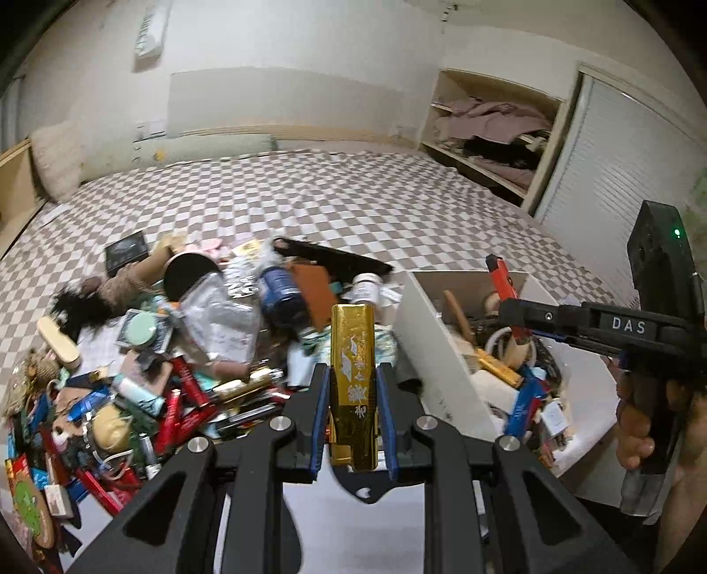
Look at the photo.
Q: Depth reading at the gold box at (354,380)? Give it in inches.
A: 4.6in
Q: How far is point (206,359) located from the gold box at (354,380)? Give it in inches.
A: 9.5in
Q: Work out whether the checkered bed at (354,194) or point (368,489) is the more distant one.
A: the checkered bed at (354,194)
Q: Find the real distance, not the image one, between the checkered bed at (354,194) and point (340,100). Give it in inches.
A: 28.9in
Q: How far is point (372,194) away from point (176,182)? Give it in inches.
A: 26.2in
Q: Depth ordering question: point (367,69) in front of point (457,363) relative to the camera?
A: no
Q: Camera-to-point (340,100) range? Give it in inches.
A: 42.5in
